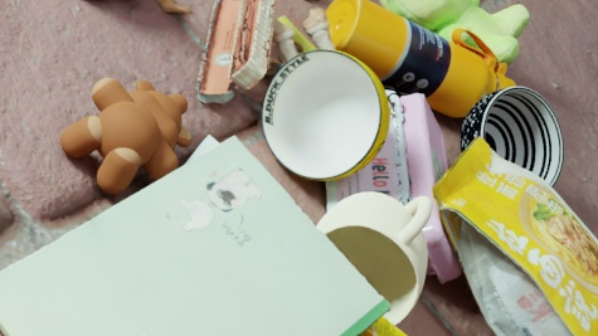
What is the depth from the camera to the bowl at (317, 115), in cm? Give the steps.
Opposite edges: (324, 49), (324, 182)
Real size across the view ≈ 12.1 cm
Size in the image = 182 − 49 = 133 px
Focal length ≈ 1160 px
Depth = focal length × real size ÷ size in the image = 1160 × 12.1 ÷ 133 = 105.5 cm
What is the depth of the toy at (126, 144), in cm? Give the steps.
Opposite edges: (60, 136), (192, 136)
Real size across the view ≈ 10.7 cm
Size in the image = 192 − 60 = 132 px
Depth = focal length × real size ÷ size in the image = 1160 × 10.7 ÷ 132 = 94.0 cm
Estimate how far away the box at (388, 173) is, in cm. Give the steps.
Opposite edges: (429, 106), (430, 271)
Real size across the view ≈ 15.7 cm
Size in the image = √((430 − 429)² + (271 − 106)²) = 165 px
Depth = focal length × real size ÷ size in the image = 1160 × 15.7 ÷ 165 = 110.4 cm
